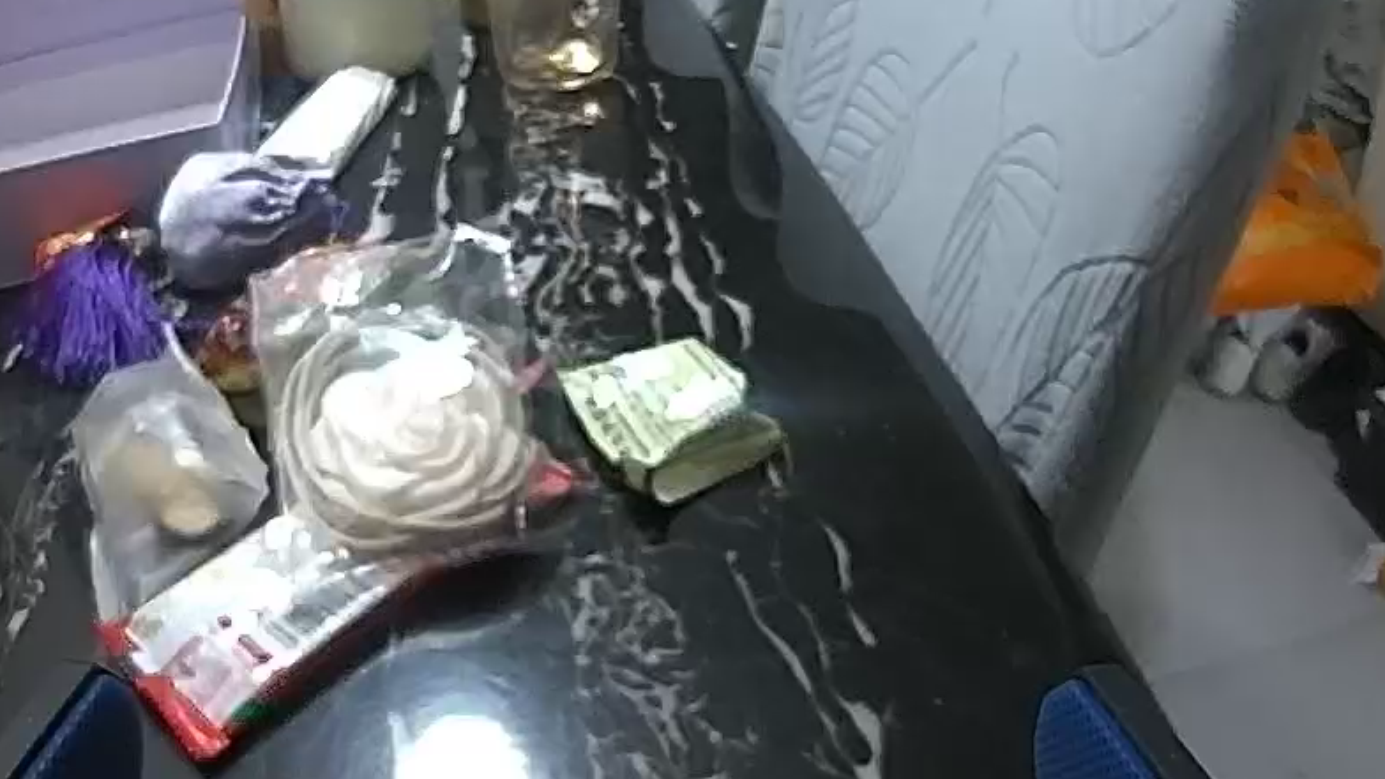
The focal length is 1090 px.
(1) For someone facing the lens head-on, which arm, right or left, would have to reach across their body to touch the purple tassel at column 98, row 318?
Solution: Left
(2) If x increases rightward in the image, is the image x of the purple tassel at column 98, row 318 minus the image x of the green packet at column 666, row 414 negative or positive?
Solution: Negative
